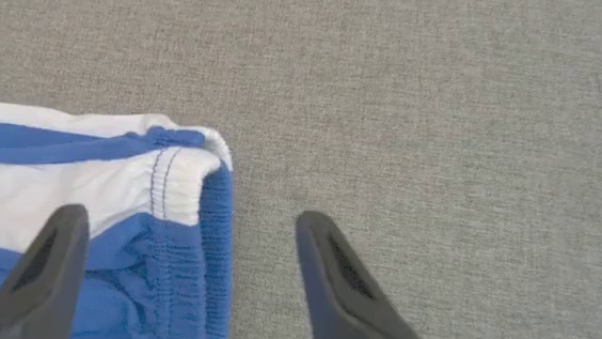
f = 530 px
Find the depth of the point at (543, 298). Answer in cm. Just the number.

20.2

I need to know: is the point at (553, 14) nearer the camera than the point at (82, 137) is? (Y/N)

N

Distance of the point at (14, 181) from the lens in cm? Just the number.

17.2

Need depth of the point at (306, 188) from the camera. Answer in cm. Just the number.

20.7

Estimate depth: the point at (469, 245). Answer in cm. Just the number.

20.6

the depth at the point at (518, 195) in cm? Just the number.

21.4

